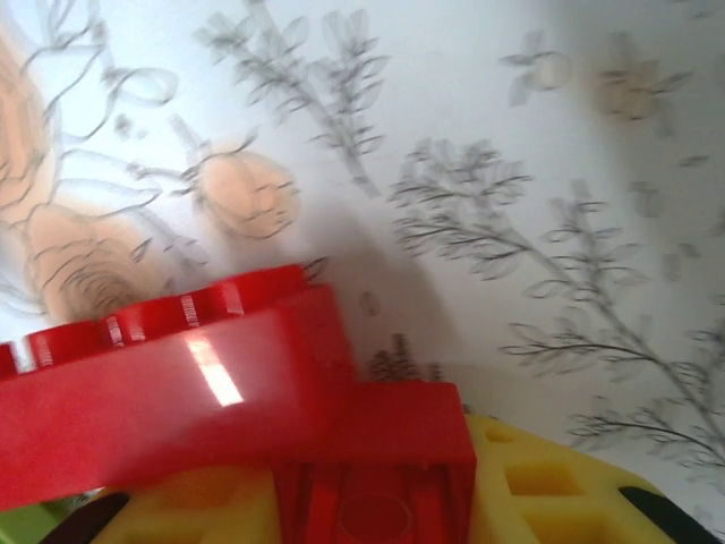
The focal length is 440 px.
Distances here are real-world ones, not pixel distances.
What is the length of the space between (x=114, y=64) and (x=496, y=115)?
6.7 centimetres

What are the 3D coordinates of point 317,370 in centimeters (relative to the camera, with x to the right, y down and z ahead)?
(-0.8, 1.5, 7.0)

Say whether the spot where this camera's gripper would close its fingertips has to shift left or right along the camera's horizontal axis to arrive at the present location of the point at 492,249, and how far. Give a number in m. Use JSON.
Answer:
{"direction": "right", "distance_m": 0.023}

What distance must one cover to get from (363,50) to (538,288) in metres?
0.055

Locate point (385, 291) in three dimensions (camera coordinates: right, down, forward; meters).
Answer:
(0.004, 0.004, 0.089)

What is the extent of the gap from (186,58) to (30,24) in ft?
0.089

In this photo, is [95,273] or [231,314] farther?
[95,273]

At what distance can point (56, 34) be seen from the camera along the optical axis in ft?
0.247

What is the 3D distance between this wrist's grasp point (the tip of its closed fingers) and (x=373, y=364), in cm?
1.6

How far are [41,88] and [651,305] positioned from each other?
12.2 cm

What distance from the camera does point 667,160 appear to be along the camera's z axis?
7.8 centimetres

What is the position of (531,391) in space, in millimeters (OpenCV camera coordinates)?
(36, 26, 95)

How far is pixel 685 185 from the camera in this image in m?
0.079

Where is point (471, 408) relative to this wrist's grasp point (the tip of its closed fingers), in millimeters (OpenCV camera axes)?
(22, -6, 3)

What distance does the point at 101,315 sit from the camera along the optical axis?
0.093m

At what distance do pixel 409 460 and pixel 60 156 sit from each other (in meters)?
0.083

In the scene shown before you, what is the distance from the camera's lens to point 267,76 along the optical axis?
0.250ft

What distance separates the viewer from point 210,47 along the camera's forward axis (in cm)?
7.5

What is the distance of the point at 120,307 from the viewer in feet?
0.302

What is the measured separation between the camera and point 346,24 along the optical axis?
73 millimetres

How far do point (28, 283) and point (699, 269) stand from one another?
0.135m

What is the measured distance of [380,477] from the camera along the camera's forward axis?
0.072 meters
